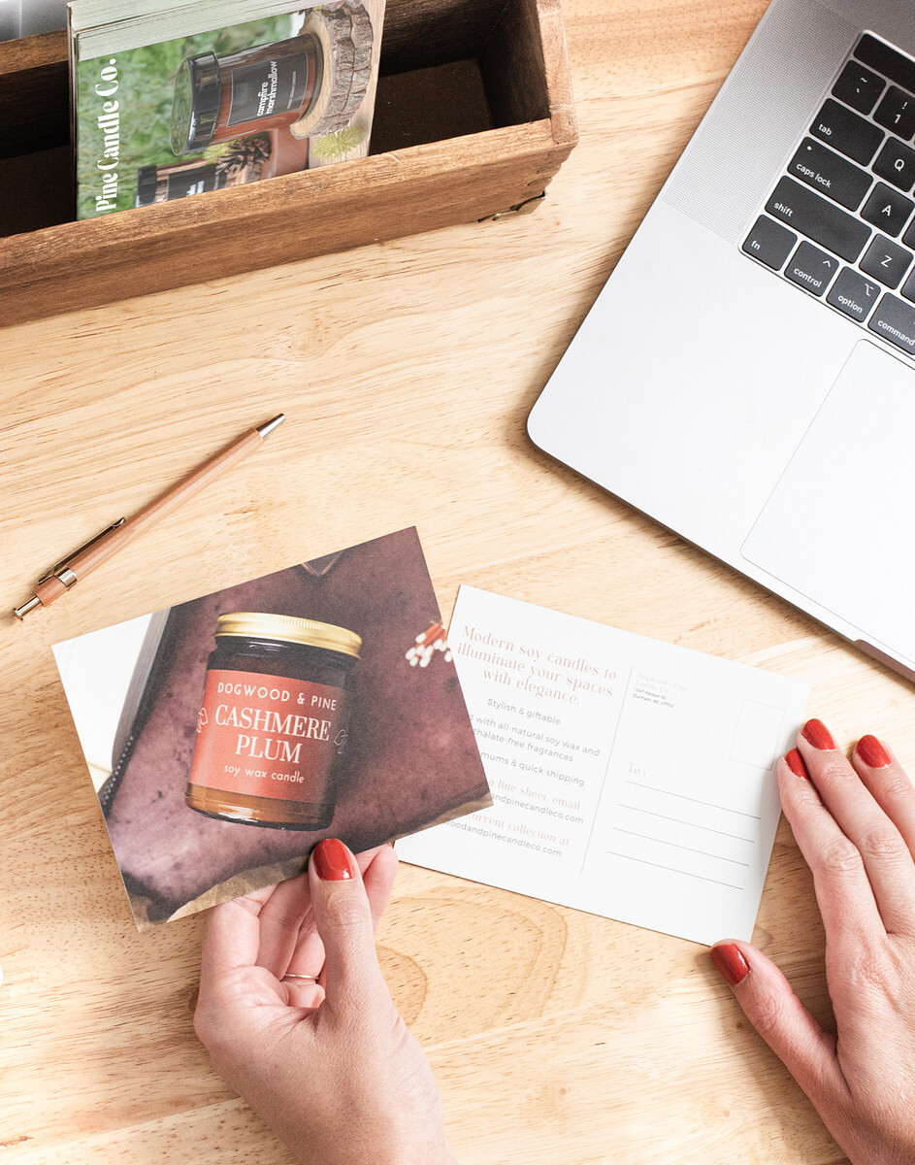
who is bigger, the pen clip seen at column 81, row 549 or the postcard with candle image seen at column 274, row 724? postcard with candle image
Report the point-to-point distance between the shift key seen at column 817, row 219 and the postcard with candle image seen at column 274, row 724. In mm, please. 289
Can u tell how long the shift key seen at column 817, row 219 is
In mm, please. 41
In this picture, how far from the camera is the pen clip seen at column 81, row 549 in mm? 470
